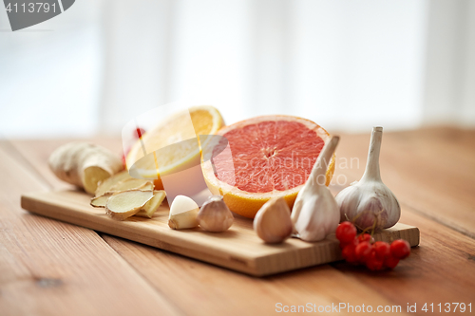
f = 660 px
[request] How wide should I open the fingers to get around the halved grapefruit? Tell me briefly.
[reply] The halved grapefruit has a width of 103 mm.
